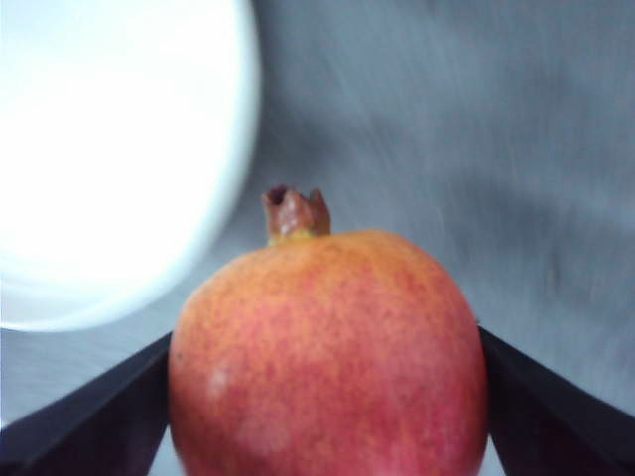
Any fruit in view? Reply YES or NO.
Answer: YES
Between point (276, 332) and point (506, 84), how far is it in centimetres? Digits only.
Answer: 13.3
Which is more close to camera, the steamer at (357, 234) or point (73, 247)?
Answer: steamer not visible
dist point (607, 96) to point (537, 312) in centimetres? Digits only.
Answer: 8.3
